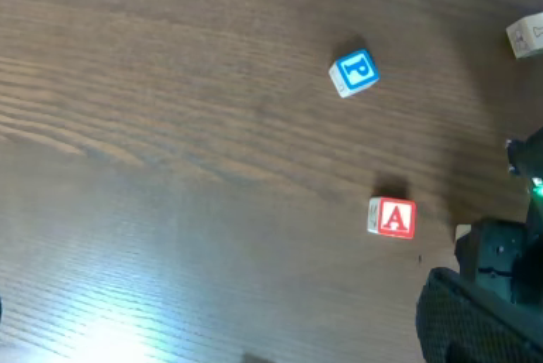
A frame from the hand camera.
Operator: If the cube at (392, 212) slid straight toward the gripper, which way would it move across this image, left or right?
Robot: left
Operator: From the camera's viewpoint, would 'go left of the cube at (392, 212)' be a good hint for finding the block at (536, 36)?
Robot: no
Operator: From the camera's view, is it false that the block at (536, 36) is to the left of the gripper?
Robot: yes
